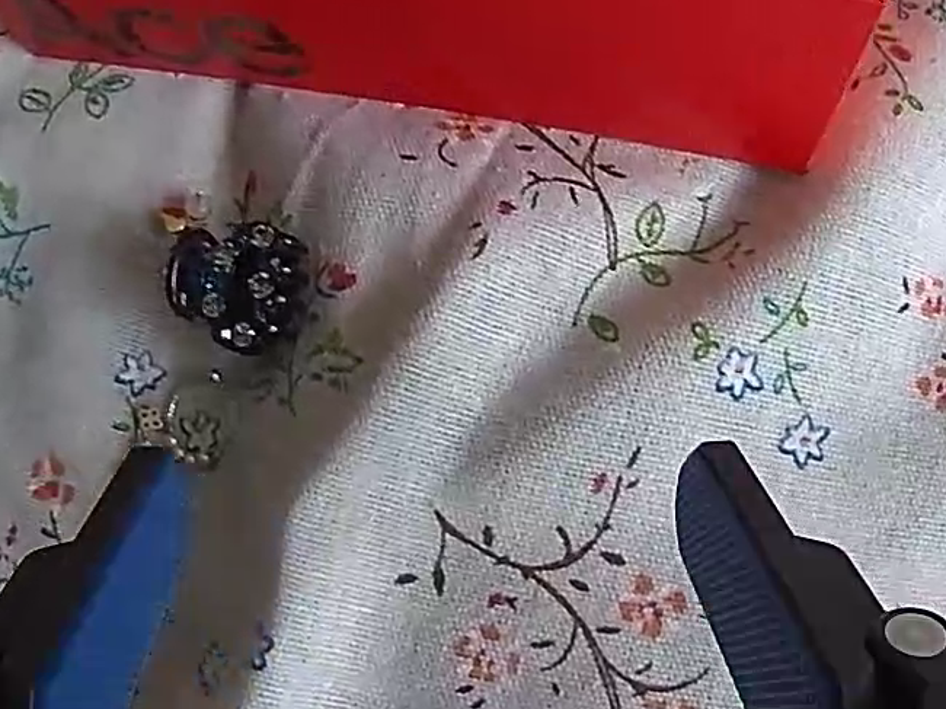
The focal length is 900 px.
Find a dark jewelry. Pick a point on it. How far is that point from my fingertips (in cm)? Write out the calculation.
Where the fingertips would meet: pixel (441, 478), depth: about 12.9 cm
Dark jewelry: pixel (242, 284), depth: about 15.8 cm
Ahead = object depth - fingertip depth = 15.8 - 12.9 = 2.9 cm
Right of the fingertips: about -3.5 cm
Down from the fingertips: about -2.7 cm
Straight-line distance = sqrt(ahead^2 + right^2 + down^2) = sqrt(2.9^2 + (-3.5)^2 + (-2.7)^2) = 5.3 cm
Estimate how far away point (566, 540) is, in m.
0.14
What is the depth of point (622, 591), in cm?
14.1
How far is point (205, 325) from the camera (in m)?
0.17
